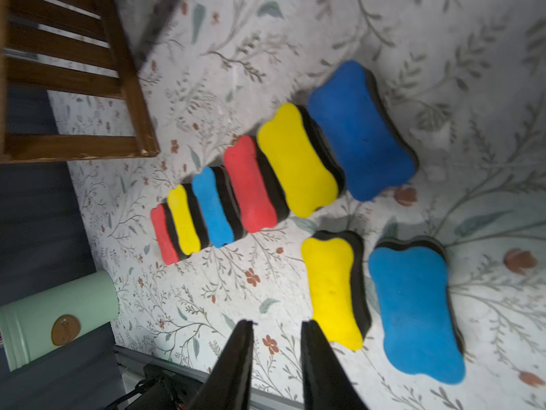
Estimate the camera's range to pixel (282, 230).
Approximately 7.8 in
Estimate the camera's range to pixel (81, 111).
Approximately 18.2 in
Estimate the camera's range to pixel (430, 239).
Approximately 5.1 in
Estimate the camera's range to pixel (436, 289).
Approximately 4.6 in
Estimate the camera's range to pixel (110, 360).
Approximately 23.2 in
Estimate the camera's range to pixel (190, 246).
Approximately 10.1 in
